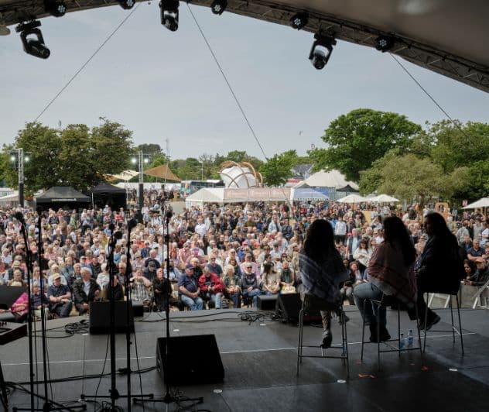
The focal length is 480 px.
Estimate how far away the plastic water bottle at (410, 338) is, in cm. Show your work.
Opposite edges: (410, 329), (410, 347)
True span ≈ 15.0 cm
Apparent span = 347 − 329 = 18 px
Distance = focal length × true span / apparent span = 480 × 15.0 / 18 = 400.0 cm
